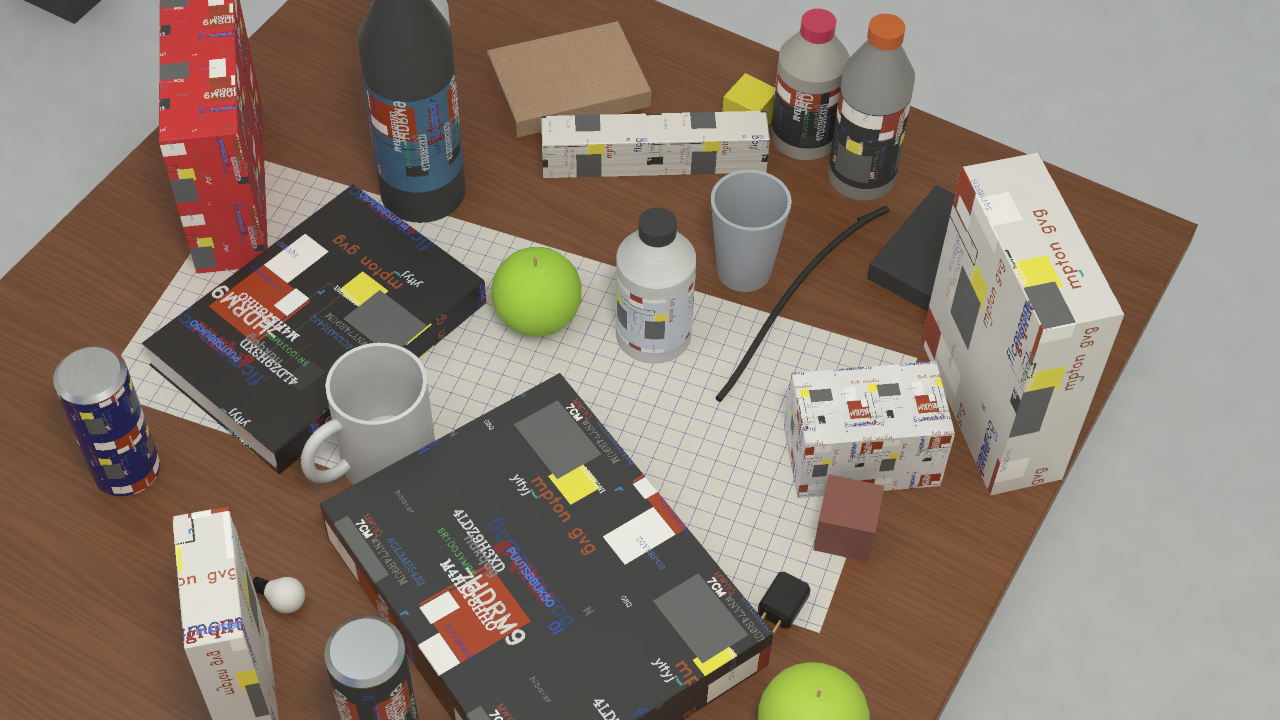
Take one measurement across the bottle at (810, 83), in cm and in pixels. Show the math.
Actual size: about 5.6 cm
Edges: (776, 77), (839, 89)
Size in pixels = sqrt((839 - 776)^2 + (89 - 77)^2) = 64 px
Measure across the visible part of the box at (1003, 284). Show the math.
Actual size: about 22.3 cm
Edges: (958, 182), (1074, 444)
Size in pixels = sqrt((1074 - 958)^2 + (444 - 182)^2) = 287 px
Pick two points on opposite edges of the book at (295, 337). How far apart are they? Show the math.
Actual size: about 23.7 cm
Edges: (205, 412), (421, 234)
Size in pixels = sqrt((421 - 205)^2 + (412 - 234)^2) = 280 px
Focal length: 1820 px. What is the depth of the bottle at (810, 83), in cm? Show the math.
Depth = focal length * actual size / size in pixels = 1820 * 5.6 / 64 = 159.2 cm
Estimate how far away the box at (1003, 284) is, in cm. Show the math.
Depth = focal length * actual size / size in pixels = 1820 * 22.3 / 287 = 141.4 cm
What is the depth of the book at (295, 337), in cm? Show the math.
Depth = focal length * actual size / size in pixels = 1820 * 23.7 / 280 = 154.1 cm
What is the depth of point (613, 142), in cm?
159.8
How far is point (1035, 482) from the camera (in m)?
1.441
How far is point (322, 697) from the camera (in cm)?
132.7
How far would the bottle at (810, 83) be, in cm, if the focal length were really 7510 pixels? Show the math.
Depth = focal length * actual size / size in pixels = 7510 * 5.6 / 64 = 657.1 cm
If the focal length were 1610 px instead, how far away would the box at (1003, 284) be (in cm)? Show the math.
Depth = focal length * actual size / size in pixels = 1610 * 22.3 / 287 = 125.1 cm
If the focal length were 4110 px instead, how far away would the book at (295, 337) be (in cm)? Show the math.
Depth = focal length * actual size / size in pixels = 4110 * 23.7 / 280 = 347.9 cm
